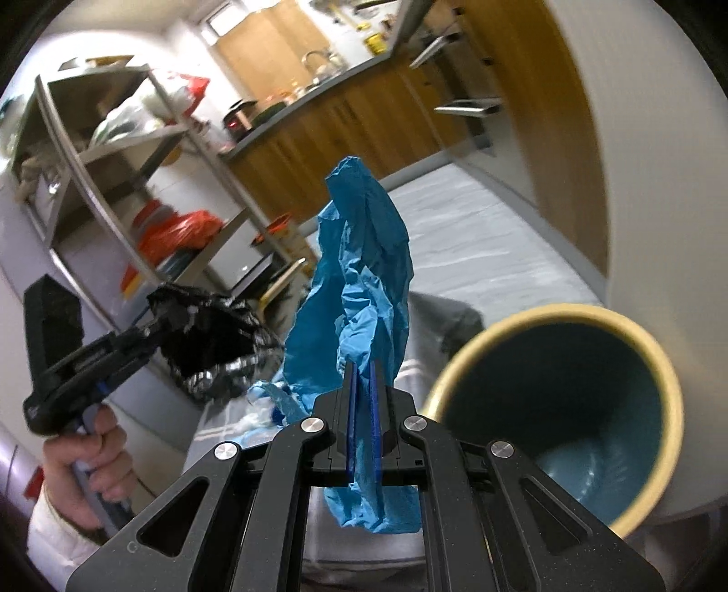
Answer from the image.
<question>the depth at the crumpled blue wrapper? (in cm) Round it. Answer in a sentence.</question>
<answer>I'd say 16 centimeters.</answer>
